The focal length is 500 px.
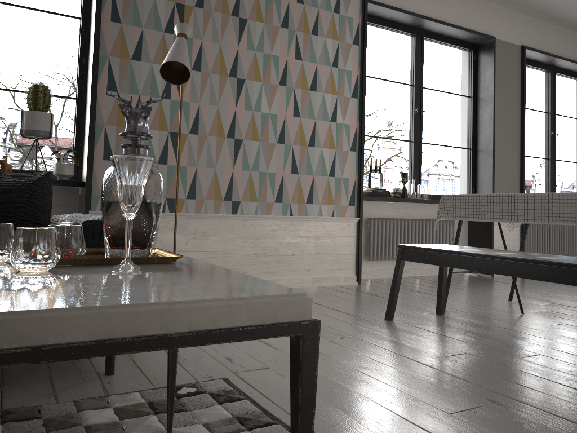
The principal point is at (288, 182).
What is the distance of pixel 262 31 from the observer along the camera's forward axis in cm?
410

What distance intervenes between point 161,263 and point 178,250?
2.61m

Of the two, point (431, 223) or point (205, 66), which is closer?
point (205, 66)

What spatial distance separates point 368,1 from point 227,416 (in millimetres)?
4036

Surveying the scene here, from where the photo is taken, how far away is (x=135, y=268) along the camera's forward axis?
1041 mm

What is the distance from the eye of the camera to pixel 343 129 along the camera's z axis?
447 centimetres

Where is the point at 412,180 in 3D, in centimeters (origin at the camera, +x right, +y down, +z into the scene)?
(127, -2, 514)

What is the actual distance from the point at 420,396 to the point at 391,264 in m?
3.37

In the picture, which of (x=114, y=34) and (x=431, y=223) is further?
(x=431, y=223)

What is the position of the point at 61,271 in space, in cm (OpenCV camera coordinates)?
(-44, 17, 96)

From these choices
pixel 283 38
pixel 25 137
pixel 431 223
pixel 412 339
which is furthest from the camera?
pixel 431 223

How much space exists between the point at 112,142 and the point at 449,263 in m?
2.36

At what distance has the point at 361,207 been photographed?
4501 mm

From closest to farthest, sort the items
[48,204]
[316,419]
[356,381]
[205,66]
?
[316,419]
[356,381]
[48,204]
[205,66]

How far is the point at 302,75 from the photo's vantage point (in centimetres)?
428

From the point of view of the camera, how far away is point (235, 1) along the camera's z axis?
13.1 ft

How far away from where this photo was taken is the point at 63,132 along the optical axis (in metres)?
31.7

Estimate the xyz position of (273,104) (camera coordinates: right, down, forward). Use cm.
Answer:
(-13, -64, 413)

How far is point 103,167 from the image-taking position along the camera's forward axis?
3.46 meters

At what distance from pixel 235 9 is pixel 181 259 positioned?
3154 mm

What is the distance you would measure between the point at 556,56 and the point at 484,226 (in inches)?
93.0

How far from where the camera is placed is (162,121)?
144 inches

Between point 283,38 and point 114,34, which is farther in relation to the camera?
point 283,38
